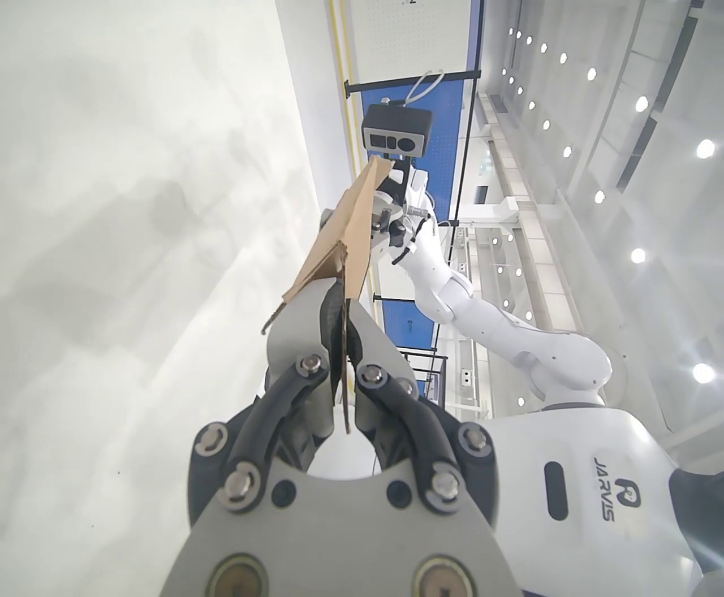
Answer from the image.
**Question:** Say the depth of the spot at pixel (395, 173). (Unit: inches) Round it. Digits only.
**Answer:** 14

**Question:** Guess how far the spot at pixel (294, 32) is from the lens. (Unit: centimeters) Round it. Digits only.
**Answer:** 157

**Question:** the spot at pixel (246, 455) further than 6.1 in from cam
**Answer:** Nope

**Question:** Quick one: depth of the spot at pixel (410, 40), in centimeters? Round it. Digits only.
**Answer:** 215

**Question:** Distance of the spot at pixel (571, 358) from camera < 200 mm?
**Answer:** Nope

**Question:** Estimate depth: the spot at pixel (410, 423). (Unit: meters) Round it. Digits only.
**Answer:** 0.07

